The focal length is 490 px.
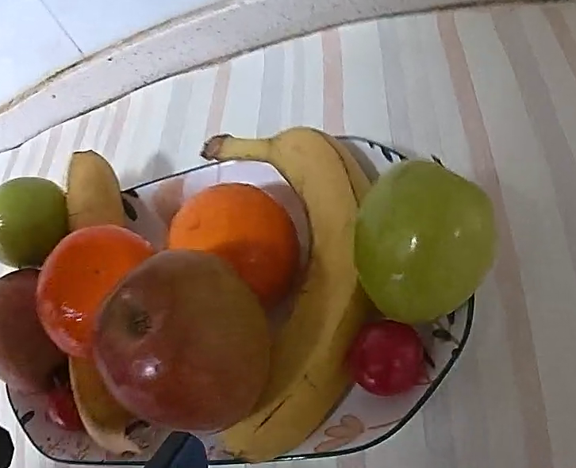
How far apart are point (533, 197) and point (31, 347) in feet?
0.891

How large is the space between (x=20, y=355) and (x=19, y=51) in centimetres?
28.0

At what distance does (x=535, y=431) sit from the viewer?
6.98 inches

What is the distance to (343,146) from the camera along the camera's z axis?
23.4cm

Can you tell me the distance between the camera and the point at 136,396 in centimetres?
14.9

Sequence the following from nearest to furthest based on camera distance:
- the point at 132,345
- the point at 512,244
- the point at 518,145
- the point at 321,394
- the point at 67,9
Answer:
the point at 132,345 < the point at 321,394 < the point at 512,244 < the point at 518,145 < the point at 67,9

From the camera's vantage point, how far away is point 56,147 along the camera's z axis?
40.9 cm

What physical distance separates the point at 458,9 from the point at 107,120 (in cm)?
29.2

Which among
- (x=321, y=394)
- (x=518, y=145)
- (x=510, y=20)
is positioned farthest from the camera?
(x=510, y=20)

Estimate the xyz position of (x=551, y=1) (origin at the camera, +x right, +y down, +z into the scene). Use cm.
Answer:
(18.6, -18.6, 30.4)

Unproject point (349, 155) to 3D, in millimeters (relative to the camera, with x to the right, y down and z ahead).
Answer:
(28, -37, 229)

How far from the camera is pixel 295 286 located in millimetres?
217

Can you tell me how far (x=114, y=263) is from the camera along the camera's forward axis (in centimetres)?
20.0

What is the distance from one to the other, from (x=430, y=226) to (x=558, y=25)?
23.6 centimetres

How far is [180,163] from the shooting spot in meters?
0.331

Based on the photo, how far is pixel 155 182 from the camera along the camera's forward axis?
28.8 centimetres

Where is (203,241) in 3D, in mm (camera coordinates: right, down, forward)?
(-37, 3, 210)

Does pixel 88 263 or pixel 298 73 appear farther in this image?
pixel 298 73

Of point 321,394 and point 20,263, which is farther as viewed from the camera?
point 20,263

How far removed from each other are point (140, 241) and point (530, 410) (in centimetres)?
18.8

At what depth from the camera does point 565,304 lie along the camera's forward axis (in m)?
0.199

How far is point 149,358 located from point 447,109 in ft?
0.722

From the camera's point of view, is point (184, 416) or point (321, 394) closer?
point (184, 416)
